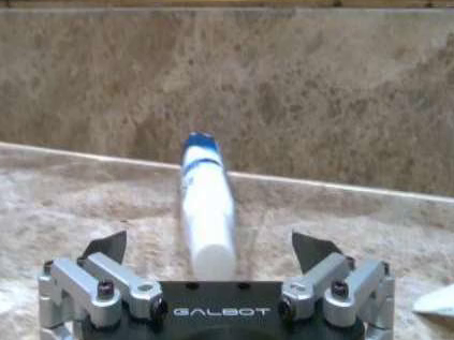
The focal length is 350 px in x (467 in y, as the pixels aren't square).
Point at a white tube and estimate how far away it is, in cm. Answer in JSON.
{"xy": [206, 196], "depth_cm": 23.4}
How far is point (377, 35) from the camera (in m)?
0.295
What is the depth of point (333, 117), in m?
0.316
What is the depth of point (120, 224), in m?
0.273
